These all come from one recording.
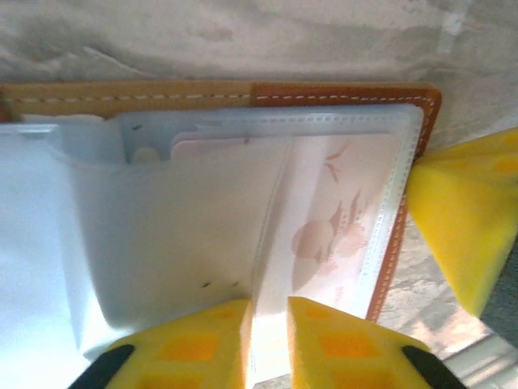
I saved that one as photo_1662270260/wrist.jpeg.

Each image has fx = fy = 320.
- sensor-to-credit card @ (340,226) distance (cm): 9.2
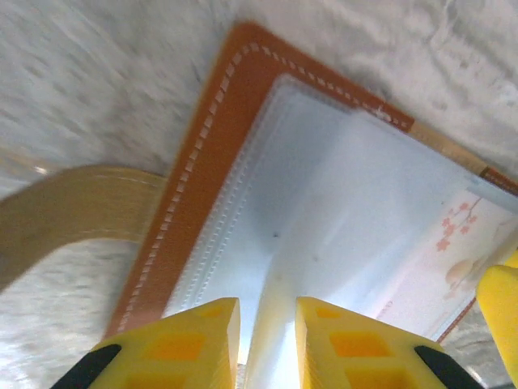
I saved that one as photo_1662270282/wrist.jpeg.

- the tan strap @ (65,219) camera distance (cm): 7.9
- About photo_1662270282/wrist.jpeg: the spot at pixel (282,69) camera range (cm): 7.7
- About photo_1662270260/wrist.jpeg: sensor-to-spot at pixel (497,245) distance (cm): 6.6
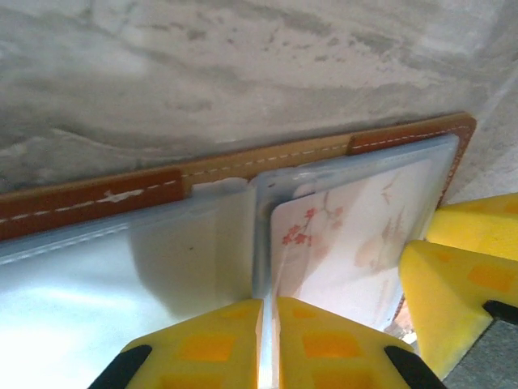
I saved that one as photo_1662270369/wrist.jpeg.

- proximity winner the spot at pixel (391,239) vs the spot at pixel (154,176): spot at pixel (154,176)
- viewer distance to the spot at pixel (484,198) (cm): 12.2
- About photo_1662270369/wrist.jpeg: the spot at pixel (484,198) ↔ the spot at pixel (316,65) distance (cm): 9.6
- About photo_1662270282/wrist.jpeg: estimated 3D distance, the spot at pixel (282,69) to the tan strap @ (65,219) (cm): 6.6
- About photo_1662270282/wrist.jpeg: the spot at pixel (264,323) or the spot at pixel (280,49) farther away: spot at pixel (264,323)
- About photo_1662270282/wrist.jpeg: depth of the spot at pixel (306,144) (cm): 8.8
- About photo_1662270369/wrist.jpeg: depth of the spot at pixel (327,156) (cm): 8.0
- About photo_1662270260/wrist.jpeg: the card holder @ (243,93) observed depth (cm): 6.9
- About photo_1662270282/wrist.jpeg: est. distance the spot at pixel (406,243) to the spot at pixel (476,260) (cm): 4.1
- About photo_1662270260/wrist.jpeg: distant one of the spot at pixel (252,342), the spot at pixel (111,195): spot at pixel (252,342)
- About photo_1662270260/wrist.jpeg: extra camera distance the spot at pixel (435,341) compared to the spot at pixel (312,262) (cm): 8.4
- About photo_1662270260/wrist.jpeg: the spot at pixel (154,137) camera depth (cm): 6.4
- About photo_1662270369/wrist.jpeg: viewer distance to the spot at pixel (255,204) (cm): 7.2
